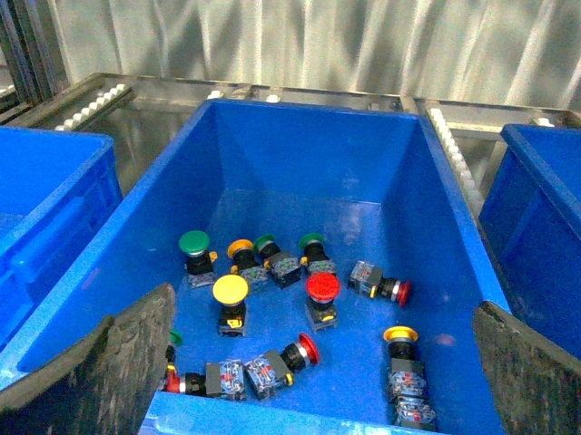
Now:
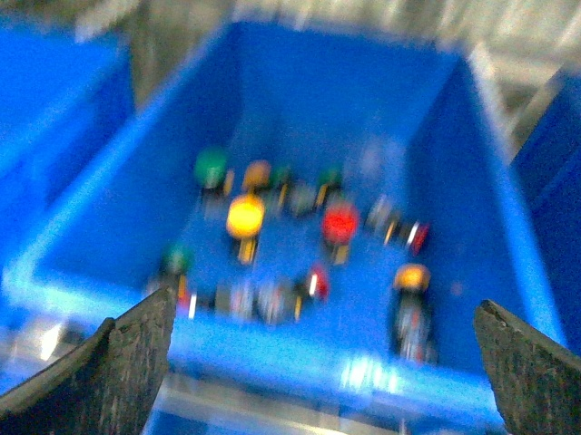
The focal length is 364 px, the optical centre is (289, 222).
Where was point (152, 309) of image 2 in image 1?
on the gripper
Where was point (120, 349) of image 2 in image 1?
on the gripper
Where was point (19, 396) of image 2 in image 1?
on the gripper
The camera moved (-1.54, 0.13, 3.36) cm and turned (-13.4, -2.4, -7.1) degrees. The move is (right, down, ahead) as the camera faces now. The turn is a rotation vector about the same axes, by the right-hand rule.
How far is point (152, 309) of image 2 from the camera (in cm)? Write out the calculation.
In image 1: it moves with the camera, so can't triangulate
Depth ≈ 9.0 cm
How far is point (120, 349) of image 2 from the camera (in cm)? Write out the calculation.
In image 1: it moves with the camera, so can't triangulate
Depth ≈ 7.8 cm
